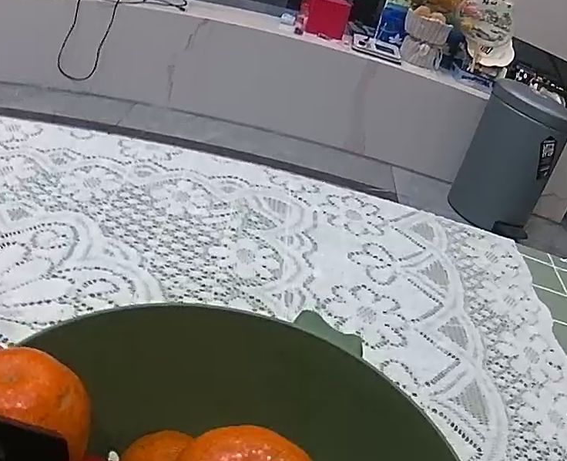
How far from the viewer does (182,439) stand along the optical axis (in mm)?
233

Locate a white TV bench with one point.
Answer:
(139, 34)

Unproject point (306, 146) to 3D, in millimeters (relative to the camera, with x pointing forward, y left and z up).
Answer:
(1739, -69, 257)

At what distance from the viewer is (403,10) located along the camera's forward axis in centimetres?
175.3

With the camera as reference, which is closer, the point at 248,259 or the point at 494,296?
the point at 248,259

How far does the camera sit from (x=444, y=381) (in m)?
0.364

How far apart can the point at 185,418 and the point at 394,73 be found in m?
1.543

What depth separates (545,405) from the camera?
1.219 feet

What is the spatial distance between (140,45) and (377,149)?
0.775 meters

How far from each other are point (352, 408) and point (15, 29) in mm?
1770

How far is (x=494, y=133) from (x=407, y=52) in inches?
16.04

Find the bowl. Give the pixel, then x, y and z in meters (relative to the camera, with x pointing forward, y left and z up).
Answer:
[224,358], at (0.244, 0.025, -0.055)

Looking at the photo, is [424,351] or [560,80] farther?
[560,80]

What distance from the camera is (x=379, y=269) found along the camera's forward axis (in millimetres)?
462

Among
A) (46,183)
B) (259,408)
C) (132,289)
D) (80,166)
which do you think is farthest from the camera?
(80,166)

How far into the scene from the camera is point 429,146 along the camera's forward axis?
1743 mm

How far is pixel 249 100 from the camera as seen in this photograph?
1.712 metres

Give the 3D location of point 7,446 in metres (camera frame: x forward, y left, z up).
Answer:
(0.117, 0.065, -0.048)

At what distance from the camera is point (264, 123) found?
1.750 m
